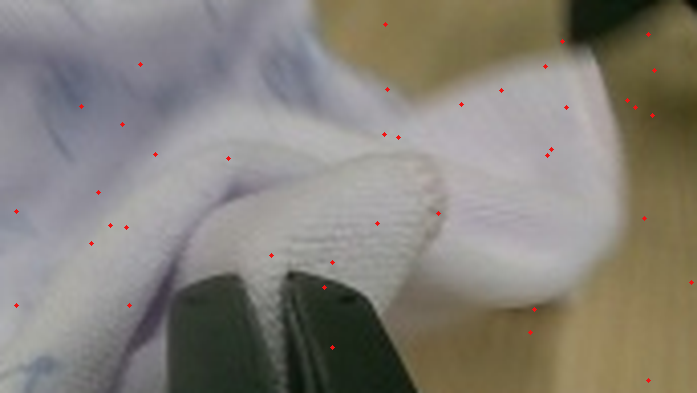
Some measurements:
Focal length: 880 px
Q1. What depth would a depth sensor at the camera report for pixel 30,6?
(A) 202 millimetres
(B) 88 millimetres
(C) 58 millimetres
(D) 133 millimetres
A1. (A) 202 millimetres

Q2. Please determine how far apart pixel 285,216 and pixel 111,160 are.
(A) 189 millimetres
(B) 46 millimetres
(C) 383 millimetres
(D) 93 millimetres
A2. (D) 93 millimetres

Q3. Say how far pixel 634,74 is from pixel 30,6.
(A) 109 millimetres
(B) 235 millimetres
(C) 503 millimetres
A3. (B) 235 millimetres

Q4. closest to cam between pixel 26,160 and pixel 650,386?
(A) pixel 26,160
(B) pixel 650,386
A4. (A) pixel 26,160

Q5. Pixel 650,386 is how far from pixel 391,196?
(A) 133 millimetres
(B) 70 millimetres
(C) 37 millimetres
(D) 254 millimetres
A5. (A) 133 millimetres

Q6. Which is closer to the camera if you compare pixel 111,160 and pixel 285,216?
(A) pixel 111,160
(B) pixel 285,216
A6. (B) pixel 285,216

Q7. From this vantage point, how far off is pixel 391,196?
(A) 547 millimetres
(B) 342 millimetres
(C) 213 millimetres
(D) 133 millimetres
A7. (D) 133 millimetres

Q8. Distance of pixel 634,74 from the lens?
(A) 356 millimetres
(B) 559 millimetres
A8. (A) 356 millimetres

